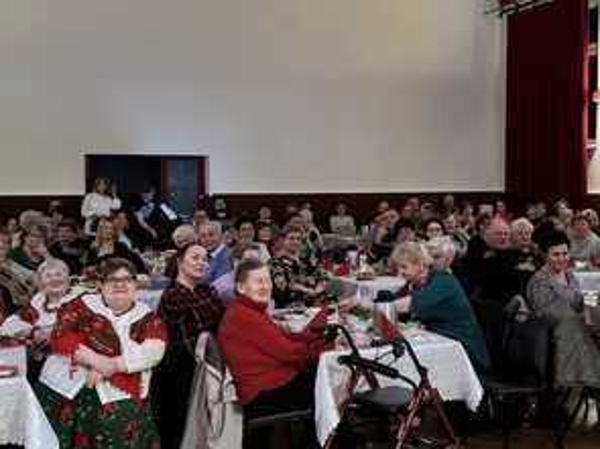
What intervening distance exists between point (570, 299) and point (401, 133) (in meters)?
8.87

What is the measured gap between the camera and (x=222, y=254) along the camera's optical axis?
22.2ft

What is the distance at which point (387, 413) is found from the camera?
4.18m

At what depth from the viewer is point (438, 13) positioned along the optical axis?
14.0 m

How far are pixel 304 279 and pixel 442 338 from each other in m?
2.37

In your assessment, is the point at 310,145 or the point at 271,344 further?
the point at 310,145

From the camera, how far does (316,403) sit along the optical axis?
13.8ft

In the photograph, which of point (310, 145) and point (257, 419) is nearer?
point (257, 419)

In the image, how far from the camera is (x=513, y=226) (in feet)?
21.1

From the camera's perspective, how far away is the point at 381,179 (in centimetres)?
1389

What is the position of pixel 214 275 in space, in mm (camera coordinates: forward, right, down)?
(6675, -636, 383)

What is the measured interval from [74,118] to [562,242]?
336 inches

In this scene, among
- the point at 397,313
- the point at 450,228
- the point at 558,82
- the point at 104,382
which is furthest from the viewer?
the point at 558,82

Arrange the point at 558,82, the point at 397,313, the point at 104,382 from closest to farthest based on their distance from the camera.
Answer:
the point at 104,382
the point at 397,313
the point at 558,82

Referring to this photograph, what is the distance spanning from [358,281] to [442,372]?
2.79m

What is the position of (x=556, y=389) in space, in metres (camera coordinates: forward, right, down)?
(5.15, 1.53, 0.98)

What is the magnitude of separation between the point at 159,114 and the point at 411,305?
8546 mm

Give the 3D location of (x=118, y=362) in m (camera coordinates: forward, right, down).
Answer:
(4.03, -0.81, 0.63)

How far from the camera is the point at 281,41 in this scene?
13196 millimetres

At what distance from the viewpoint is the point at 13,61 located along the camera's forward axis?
39.5 ft

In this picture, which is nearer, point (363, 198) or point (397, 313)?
point (397, 313)

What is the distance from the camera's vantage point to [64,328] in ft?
13.4

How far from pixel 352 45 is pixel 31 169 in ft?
16.7
